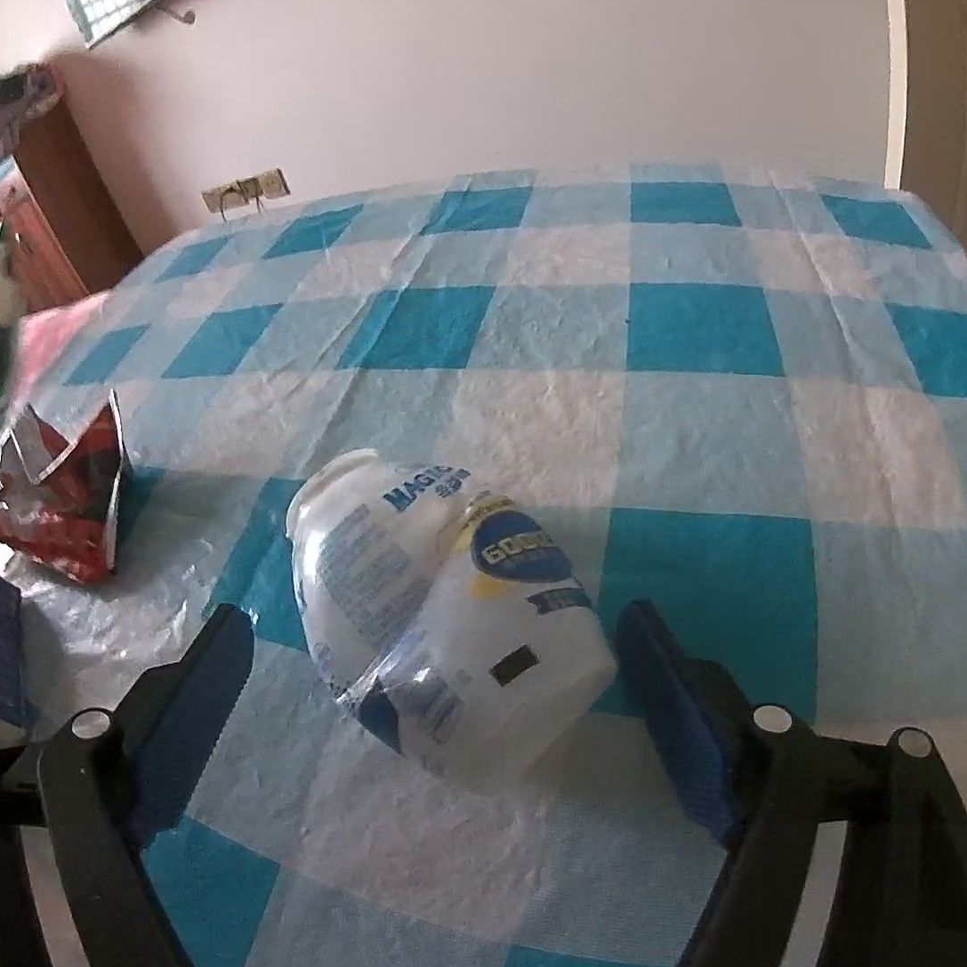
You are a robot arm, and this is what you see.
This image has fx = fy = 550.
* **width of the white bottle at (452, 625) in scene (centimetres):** 5.8
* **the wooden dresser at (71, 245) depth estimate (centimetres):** 151.0
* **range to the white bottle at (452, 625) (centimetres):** 9.8
